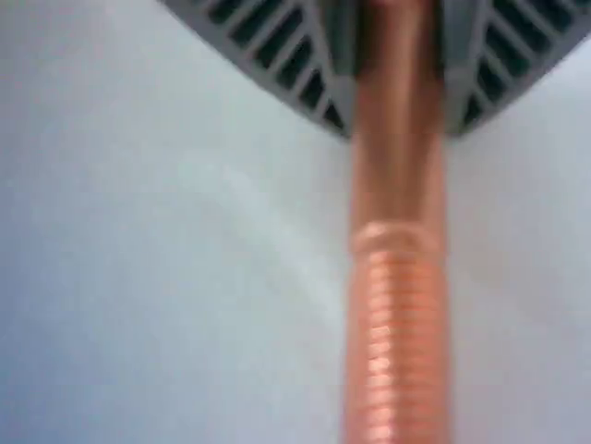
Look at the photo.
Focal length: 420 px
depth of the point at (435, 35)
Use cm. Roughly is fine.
approximately 8 cm
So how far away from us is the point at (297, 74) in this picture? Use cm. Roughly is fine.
approximately 8 cm
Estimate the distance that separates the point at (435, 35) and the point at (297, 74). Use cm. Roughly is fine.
approximately 3 cm
